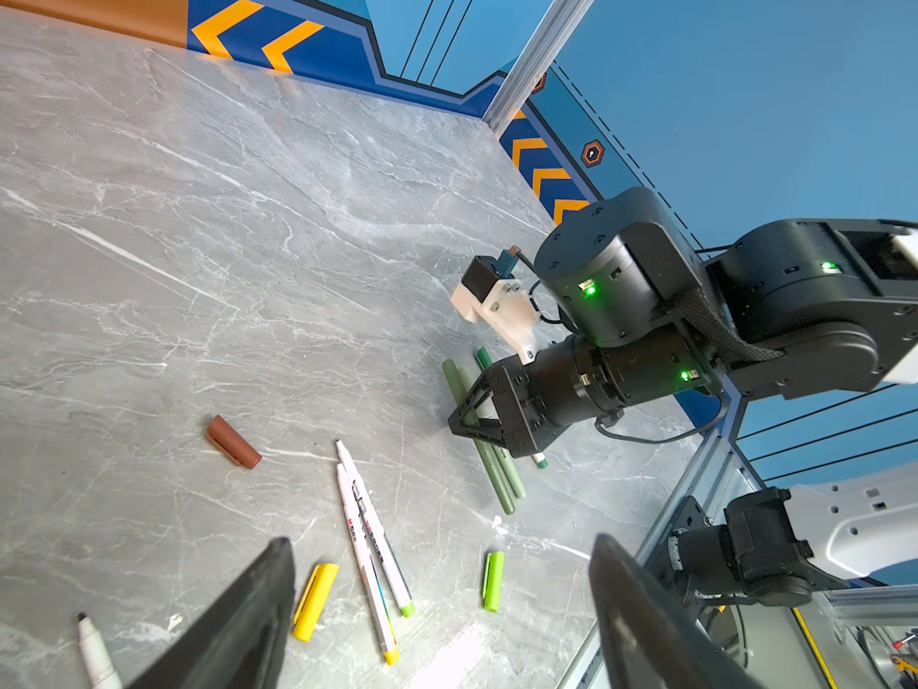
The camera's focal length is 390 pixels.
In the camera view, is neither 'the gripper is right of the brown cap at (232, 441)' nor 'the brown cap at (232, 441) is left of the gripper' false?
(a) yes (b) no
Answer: (a)
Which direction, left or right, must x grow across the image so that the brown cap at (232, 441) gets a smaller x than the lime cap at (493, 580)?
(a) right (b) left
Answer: (a)
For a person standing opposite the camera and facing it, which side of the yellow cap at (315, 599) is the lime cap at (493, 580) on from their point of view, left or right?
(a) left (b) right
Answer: (a)
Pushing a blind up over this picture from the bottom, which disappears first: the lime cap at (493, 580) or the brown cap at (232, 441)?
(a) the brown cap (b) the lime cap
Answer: (b)
